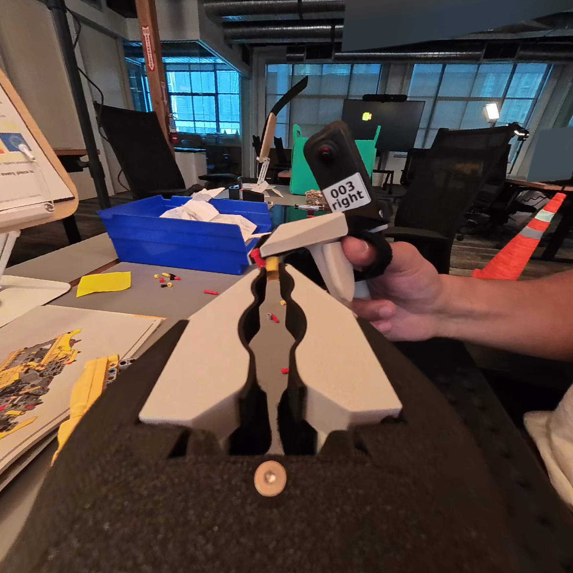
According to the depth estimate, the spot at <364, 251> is 18.3 cm from the camera.
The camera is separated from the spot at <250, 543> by 4.1 cm.
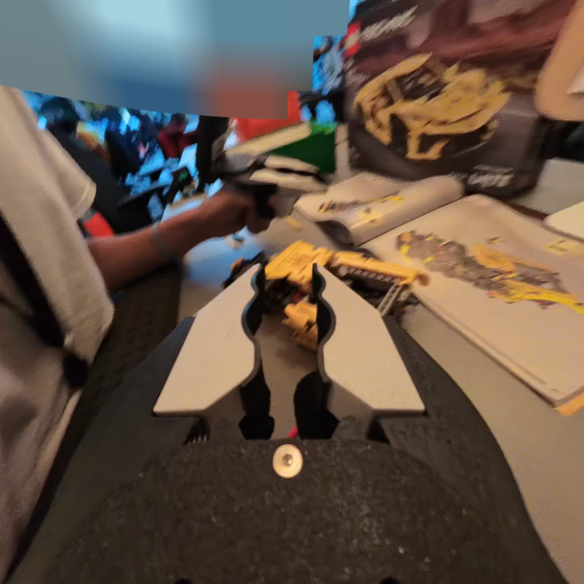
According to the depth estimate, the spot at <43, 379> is 25.5 cm from the camera.
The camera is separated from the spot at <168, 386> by 6.9 cm.
